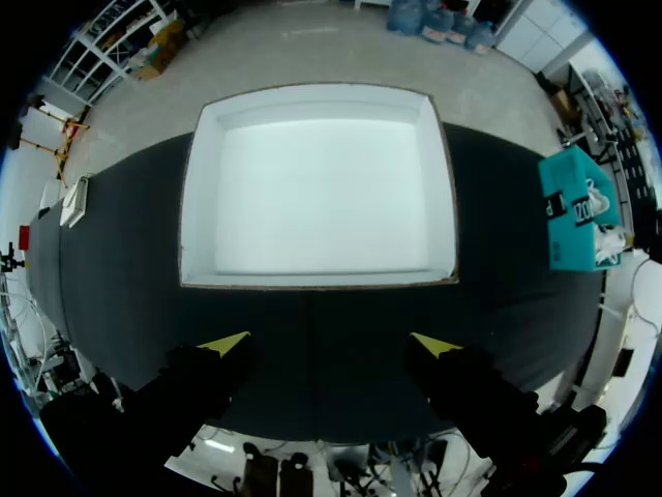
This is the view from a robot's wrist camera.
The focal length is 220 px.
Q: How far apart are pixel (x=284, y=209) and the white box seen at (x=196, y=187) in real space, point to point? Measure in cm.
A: 15.2
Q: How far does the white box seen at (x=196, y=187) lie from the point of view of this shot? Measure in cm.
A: 27.6
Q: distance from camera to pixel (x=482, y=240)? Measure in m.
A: 0.349
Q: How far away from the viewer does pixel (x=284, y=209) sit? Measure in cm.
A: 34.9
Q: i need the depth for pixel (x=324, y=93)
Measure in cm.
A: 27.1
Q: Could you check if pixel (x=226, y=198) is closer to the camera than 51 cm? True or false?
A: true
